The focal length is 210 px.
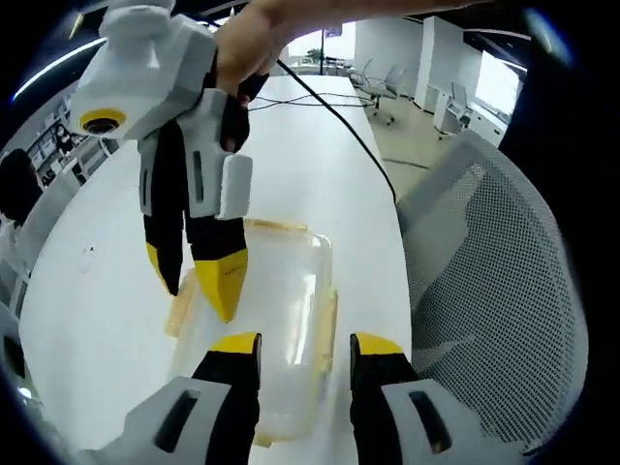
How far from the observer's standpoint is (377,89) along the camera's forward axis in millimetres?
2080

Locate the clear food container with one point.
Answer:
(266, 320)

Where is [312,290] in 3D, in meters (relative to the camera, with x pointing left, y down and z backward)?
(-0.006, 0.055, -0.222)

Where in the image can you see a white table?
(97, 291)

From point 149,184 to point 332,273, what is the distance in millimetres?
202

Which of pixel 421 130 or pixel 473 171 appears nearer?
pixel 473 171

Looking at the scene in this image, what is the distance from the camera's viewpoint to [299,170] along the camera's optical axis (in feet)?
1.19

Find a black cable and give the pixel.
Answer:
(339, 116)

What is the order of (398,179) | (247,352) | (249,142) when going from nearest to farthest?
1. (247,352)
2. (249,142)
3. (398,179)

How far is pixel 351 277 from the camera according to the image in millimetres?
230

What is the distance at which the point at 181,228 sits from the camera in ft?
0.46

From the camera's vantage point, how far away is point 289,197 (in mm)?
315

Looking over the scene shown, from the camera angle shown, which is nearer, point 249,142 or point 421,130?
point 249,142

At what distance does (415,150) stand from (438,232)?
236.2 centimetres

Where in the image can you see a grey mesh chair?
[504,281]

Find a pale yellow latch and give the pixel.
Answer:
[327,325]

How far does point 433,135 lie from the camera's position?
8.032 ft

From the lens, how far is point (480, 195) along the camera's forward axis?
163mm

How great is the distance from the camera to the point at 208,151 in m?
0.08

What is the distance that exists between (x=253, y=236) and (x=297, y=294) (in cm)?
10.1

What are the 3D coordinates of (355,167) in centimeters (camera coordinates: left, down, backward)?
(-9.2, -14.0, -37.0)

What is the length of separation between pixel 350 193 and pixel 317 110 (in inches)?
18.12
